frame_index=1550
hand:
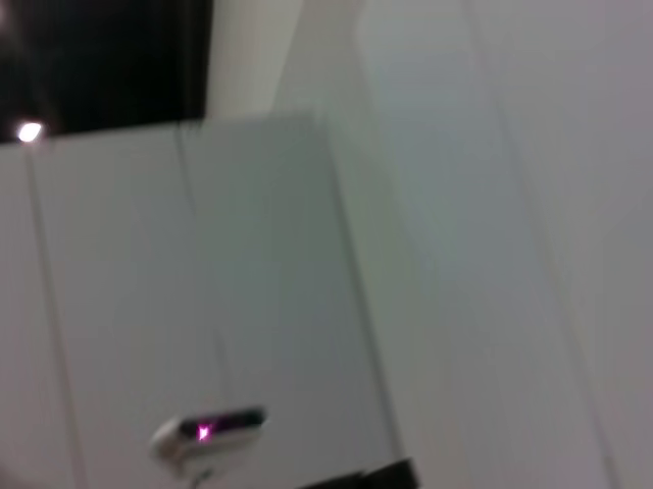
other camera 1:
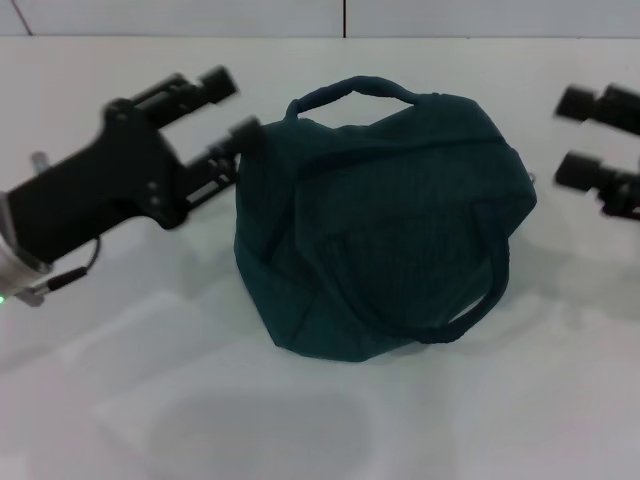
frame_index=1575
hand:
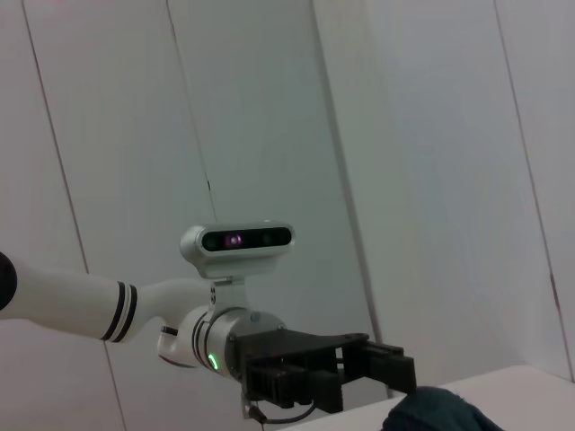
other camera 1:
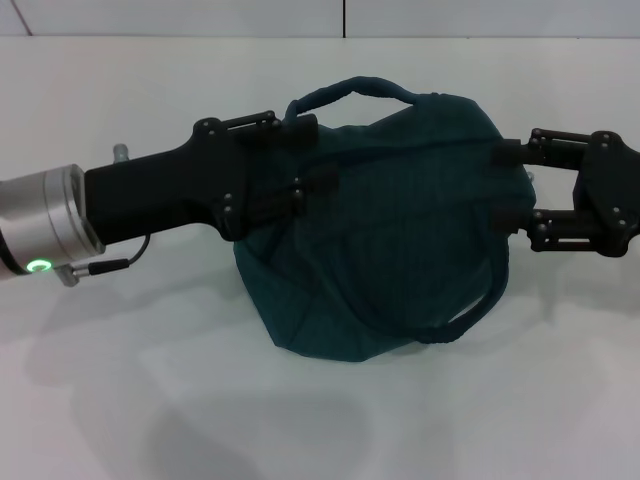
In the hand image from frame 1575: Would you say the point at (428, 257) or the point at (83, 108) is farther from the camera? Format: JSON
{"answer": "point at (83, 108)"}
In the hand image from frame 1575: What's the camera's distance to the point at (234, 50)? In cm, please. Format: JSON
{"answer_cm": 151}
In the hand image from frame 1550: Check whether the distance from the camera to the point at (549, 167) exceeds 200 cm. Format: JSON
{"answer": false}
